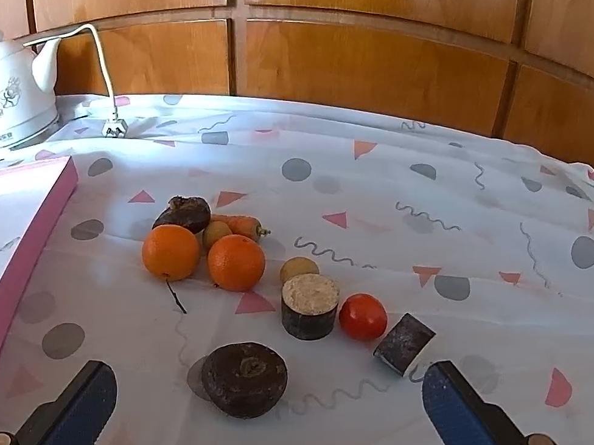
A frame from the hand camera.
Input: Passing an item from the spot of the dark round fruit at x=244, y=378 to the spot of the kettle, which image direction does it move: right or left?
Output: left
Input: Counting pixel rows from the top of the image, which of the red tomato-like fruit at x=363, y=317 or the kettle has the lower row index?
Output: the kettle
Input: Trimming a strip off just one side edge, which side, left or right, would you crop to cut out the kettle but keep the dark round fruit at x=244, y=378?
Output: left
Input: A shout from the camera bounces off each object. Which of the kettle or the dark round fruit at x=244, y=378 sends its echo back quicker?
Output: the dark round fruit
